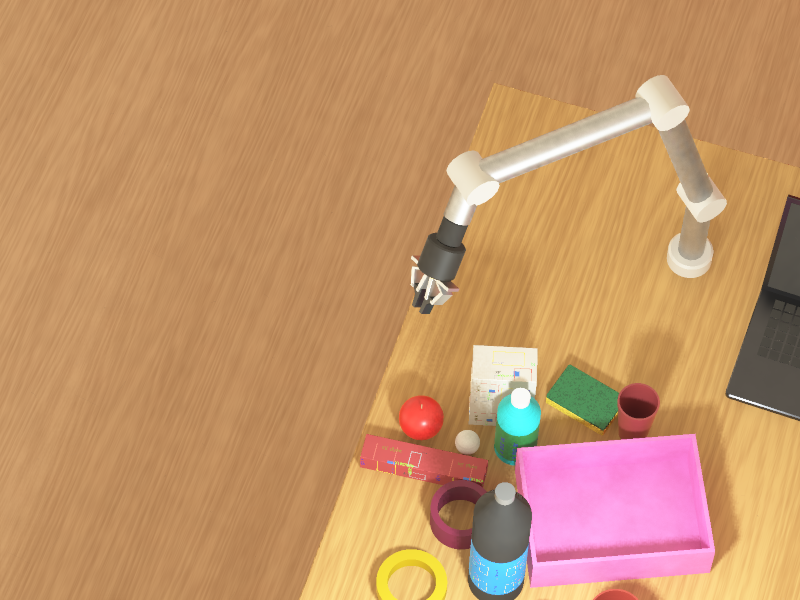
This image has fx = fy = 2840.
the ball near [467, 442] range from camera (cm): 453
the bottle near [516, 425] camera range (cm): 445
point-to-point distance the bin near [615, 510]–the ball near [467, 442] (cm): 26
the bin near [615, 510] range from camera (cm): 451
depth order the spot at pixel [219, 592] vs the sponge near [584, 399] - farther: spot at pixel [219, 592]
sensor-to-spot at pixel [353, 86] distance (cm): 593
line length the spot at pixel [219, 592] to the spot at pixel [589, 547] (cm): 109
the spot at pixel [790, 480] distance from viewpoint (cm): 455
